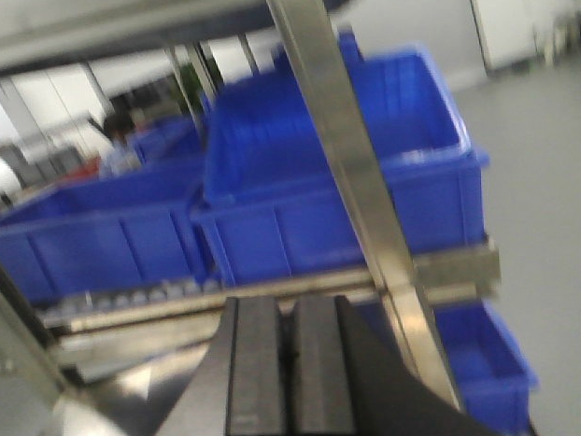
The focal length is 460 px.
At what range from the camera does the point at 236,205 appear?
71.6 cm

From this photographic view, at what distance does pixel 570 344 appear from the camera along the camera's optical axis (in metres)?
1.44

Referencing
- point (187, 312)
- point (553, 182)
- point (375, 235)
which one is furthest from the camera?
point (553, 182)

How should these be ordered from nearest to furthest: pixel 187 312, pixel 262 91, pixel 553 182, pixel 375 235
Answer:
pixel 375 235
pixel 187 312
pixel 262 91
pixel 553 182

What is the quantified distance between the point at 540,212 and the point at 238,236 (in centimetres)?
183.4

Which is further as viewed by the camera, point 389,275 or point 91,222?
point 91,222

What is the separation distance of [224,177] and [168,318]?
0.27 metres

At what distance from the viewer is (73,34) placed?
512 millimetres

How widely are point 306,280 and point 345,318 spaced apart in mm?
634

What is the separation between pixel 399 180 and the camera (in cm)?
63.6

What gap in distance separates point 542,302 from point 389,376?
1789 millimetres

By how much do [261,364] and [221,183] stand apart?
724 mm

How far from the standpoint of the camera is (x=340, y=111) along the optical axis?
1.747 ft

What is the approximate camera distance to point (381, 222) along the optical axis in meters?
0.59

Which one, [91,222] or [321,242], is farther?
[91,222]

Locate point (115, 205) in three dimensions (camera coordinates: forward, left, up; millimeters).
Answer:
(1188, 449, 31)

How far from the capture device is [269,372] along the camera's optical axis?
87mm

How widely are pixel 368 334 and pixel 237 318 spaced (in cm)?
2.9

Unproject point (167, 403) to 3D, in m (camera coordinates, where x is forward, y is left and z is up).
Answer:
(0.796, 0.207, -0.314)

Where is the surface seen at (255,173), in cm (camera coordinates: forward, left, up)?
(90.4, 6.9, 8.8)

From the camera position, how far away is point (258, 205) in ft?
2.30

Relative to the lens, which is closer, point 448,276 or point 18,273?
point 448,276

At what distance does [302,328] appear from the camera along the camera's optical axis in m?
0.10
